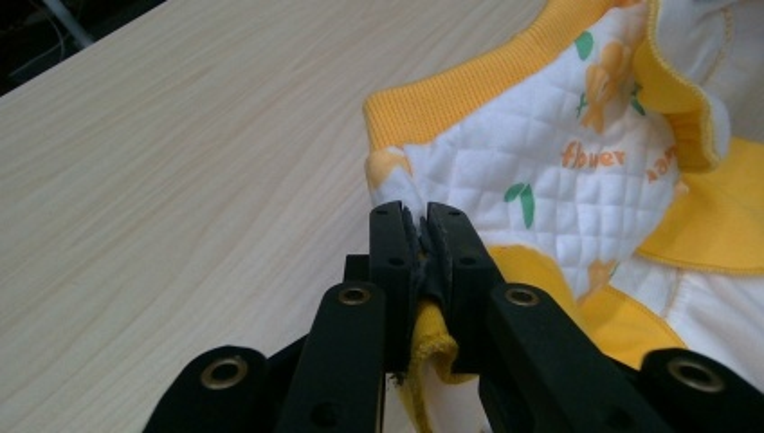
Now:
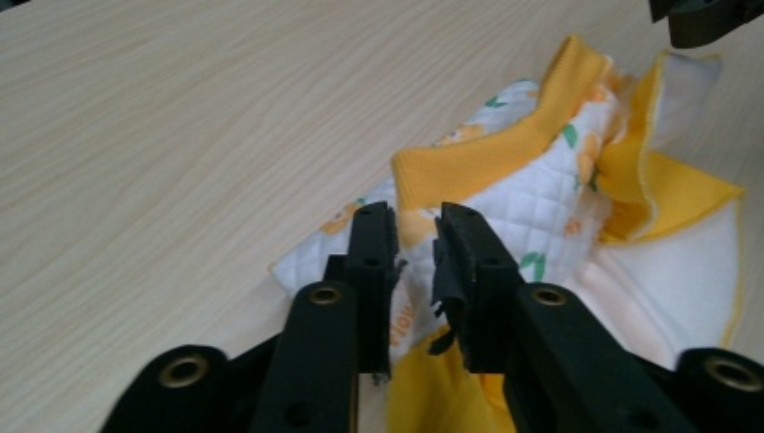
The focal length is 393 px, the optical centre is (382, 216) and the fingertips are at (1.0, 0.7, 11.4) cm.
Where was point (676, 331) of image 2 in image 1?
out of view
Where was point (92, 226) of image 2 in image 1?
[176, 273]
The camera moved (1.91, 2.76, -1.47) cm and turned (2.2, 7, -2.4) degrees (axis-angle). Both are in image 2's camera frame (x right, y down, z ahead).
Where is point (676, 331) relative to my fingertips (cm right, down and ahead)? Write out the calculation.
In image 1: out of view, so can't triangulate
Estimated depth ≈ 18.6 cm
Right of the camera ≈ 14.1 cm
Down from the camera ≈ 5.5 cm
From the fingertips = (right, down, depth) - fingertips = (14.1, 5.5, 18.6) - (1.0, 0.7, 11.4) = (13.1, 4.8, 7.2) cm
Is that point where the fingertips would close? no
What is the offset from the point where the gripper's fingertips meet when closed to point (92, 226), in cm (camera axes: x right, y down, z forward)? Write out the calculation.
In image 1: (176, 273)
Lens distortion: small
Without the rotation = (176, 273) rotated by (-2.2, -7, 2.4) degrees = (106, 283)
Disparity in y = 283 - 226 = 57 px
Pixels from centre = 283 - 216 = 67 px
Depth = (focal length * move down - pixels from centre * move ahead) / disparity = (393 * 2.76 - 67 * (-1.47)) / 57 = (1084.68 - (-98.49)) / 57 = 1183.17 / 57 = 20.8 cm
Right of the camera = (x - centre x) * depth / focal length = (92 - 382) * 20.8 / 393 = -15.3 cm
Down from the camera = (y - centre y) * depth / focal length = (226 - 216) * 20.8 / 393 = 0.5 cm
From the fingertips = (right, down, depth) - fingertips = (-15.3, 0.5, 20.8) - (1.0, 0.7, 11.4) = (-16.3, -0.2, 9.4) cm
Is that point where the fingertips would close? no
